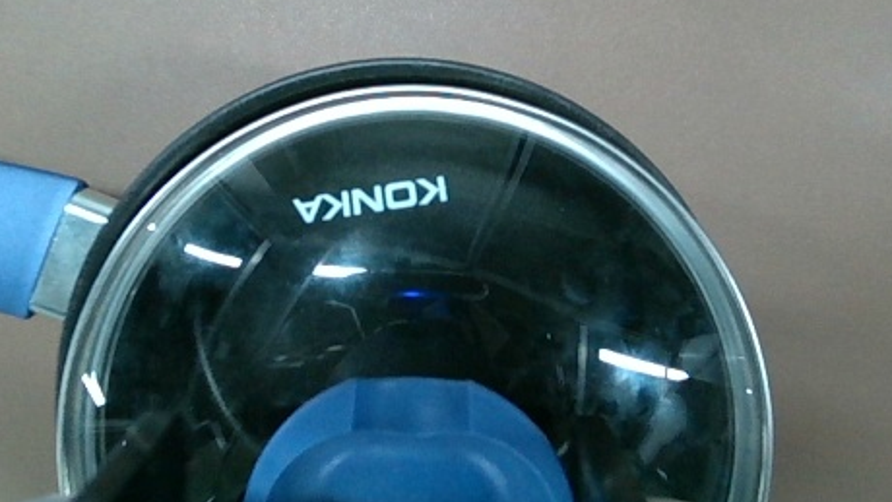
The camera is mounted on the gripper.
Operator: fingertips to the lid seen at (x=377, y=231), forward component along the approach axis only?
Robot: About 0.8 centimetres
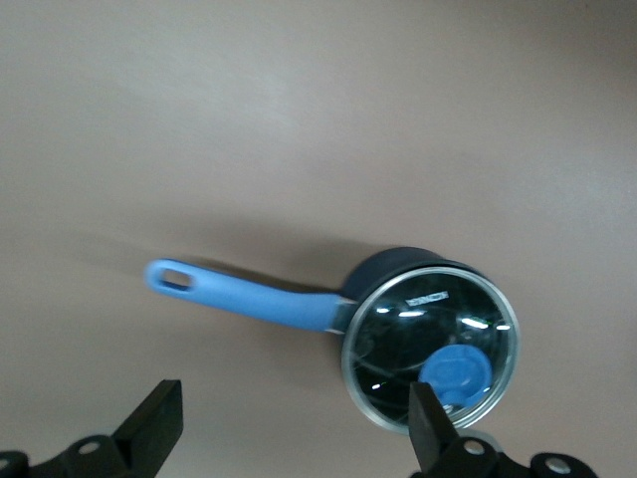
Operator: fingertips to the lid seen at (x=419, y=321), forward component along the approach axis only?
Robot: About 20.2 centimetres
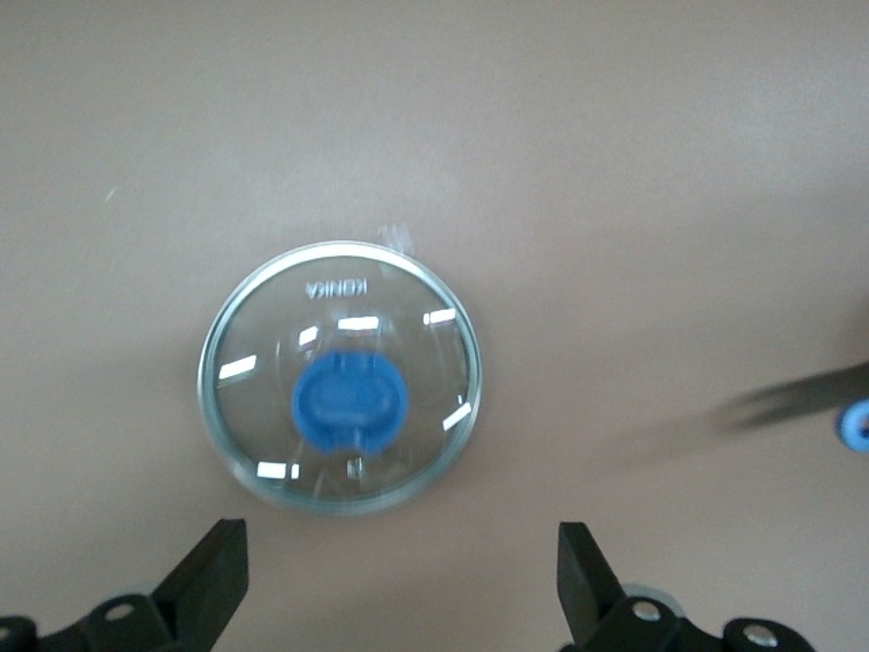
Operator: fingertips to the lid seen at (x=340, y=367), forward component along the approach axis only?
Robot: About 15.4 centimetres
